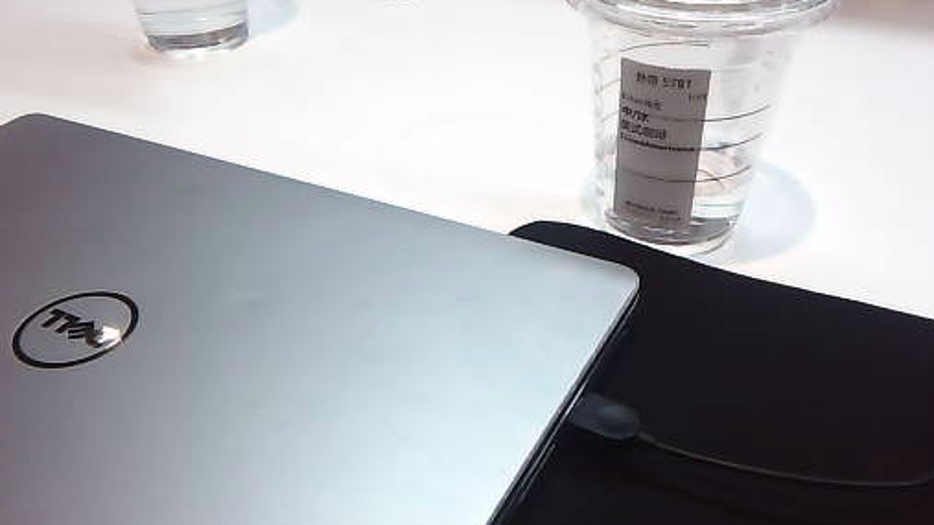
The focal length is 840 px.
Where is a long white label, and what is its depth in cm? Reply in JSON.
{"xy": [664, 100], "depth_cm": 29.9}
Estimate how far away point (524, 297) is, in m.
0.29
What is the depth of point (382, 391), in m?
0.26
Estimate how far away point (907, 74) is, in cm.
48.2
